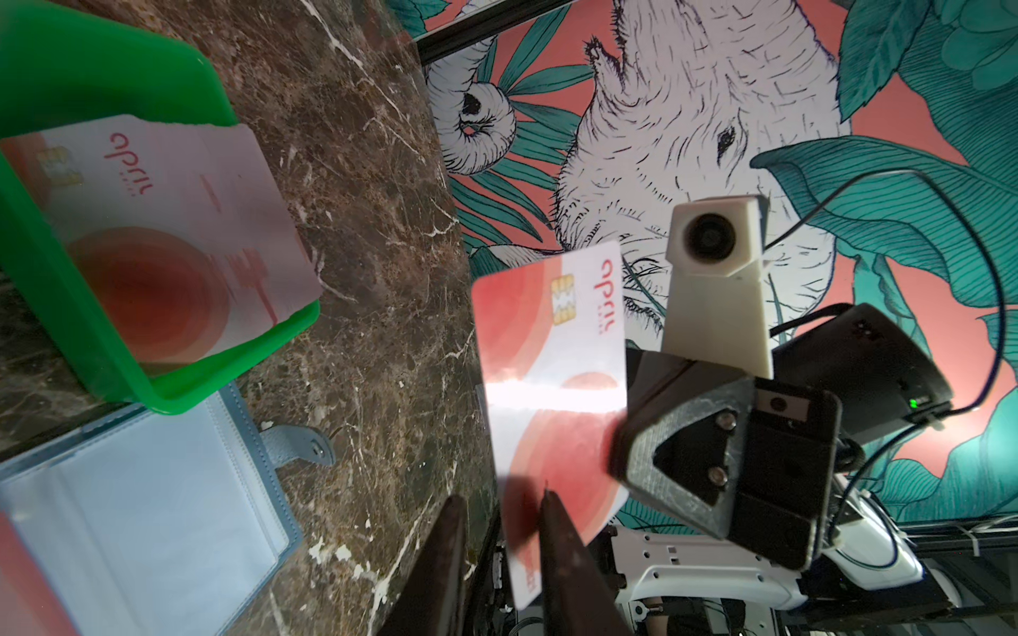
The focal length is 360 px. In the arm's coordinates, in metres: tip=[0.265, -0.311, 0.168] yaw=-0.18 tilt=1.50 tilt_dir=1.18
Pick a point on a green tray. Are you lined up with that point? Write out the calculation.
Green tray: pixel (82, 67)
Spot straight below the gripper: (108, 574)
Error right in the picture ~ -0.129 m
Error up in the picture ~ 0.125 m
Picture right, in the arm's axes = (cos(yaw), sin(yaw)) = (cos(-0.18), sin(-0.18)) = (0.984, -0.179)
Picture up, in the arm's axes = (-sin(yaw), cos(yaw)) = (0.179, 0.984)
Move = error right * picture right + error up * picture up = -0.129 * (0.984, -0.179) + 0.125 * (0.179, 0.984) = (-0.105, 0.146) m
Target = tip + move = (0.265, -0.311) + (-0.105, 0.146) = (0.160, -0.165) m
Distance to move = sqrt((-0.105)**2 + 0.146**2) = 0.180 m
Lined up (within 0.02 m)? 0.180 >= 0.02, so no
